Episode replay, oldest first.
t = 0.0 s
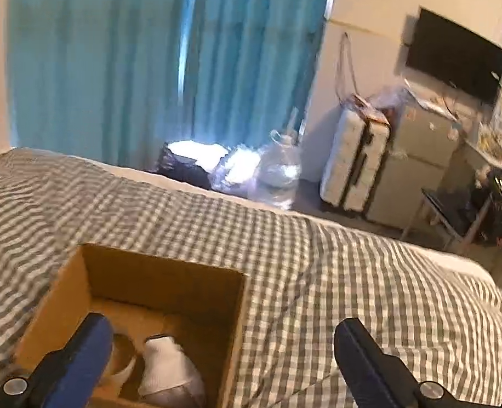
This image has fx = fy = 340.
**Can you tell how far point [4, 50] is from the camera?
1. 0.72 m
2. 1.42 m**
1.

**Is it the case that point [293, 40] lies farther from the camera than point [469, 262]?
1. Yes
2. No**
1.

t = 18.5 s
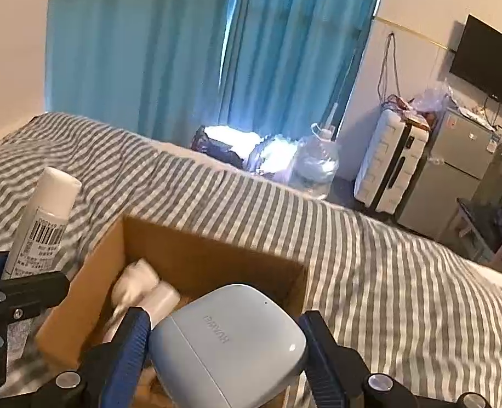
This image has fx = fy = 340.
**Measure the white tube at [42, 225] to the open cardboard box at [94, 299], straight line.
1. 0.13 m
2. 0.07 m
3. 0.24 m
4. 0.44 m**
3.

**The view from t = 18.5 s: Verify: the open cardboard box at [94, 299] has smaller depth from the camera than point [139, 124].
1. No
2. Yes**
2.

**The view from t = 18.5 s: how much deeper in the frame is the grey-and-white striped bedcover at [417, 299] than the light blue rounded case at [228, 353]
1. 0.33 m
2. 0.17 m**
1.

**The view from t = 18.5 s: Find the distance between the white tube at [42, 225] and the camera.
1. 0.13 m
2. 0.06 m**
1.

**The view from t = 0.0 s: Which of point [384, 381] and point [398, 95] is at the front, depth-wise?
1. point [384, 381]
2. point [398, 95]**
1.

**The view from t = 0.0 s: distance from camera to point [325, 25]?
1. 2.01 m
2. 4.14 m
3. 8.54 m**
1.

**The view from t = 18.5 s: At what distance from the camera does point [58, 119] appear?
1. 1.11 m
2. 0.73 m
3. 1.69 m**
2.

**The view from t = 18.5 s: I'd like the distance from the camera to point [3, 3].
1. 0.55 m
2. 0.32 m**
1.

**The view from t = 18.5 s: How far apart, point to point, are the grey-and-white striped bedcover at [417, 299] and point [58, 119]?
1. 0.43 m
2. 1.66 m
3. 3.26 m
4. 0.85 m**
4.

